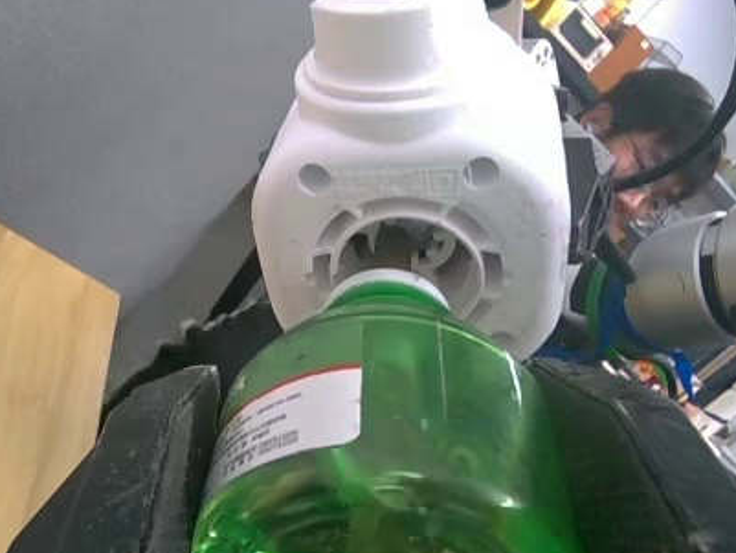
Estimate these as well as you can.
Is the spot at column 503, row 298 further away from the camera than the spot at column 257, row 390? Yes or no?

yes

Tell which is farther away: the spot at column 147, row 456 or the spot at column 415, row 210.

the spot at column 415, row 210

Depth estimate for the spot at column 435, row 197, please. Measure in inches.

4.3 in

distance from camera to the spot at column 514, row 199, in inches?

4.2 in

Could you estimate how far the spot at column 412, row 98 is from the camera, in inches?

4.0 in

